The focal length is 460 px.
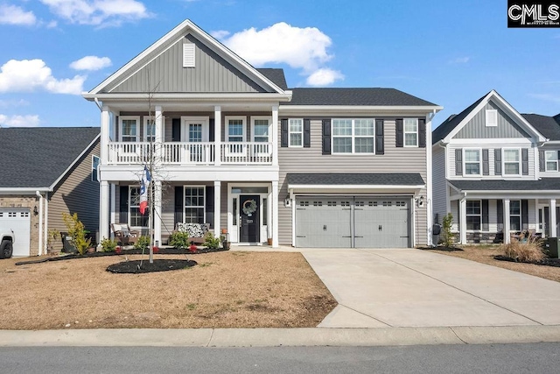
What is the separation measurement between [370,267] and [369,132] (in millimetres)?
8510

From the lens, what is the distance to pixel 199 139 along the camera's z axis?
19484 millimetres

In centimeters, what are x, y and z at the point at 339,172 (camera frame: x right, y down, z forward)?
(256, -60, 1981)

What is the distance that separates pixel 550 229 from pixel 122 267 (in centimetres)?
1921

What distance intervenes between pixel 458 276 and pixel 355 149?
926cm

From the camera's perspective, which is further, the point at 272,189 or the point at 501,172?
the point at 501,172

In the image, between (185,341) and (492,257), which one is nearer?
(185,341)

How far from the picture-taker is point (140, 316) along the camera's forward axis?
7.77 meters

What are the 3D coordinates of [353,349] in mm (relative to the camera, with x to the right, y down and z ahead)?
(996, 2206, 6324)

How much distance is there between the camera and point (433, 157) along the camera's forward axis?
973 inches

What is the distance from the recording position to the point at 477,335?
6.84 m

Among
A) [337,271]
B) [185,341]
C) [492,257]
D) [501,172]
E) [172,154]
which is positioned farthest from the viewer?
[501,172]

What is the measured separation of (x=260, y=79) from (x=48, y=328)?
12.8 m

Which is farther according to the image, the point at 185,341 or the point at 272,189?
the point at 272,189

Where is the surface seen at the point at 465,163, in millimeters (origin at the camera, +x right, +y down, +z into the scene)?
(9116, -1164, 22859)

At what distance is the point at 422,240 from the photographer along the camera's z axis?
19672 millimetres

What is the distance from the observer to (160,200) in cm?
1797

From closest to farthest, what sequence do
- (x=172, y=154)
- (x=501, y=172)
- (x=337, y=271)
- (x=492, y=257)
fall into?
(x=337, y=271) < (x=492, y=257) < (x=172, y=154) < (x=501, y=172)

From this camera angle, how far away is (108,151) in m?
18.0

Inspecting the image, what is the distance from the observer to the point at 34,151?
69.6 feet

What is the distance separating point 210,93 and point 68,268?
27.5 feet

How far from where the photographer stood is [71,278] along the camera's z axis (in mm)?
10953

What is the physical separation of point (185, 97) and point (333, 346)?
13.3m
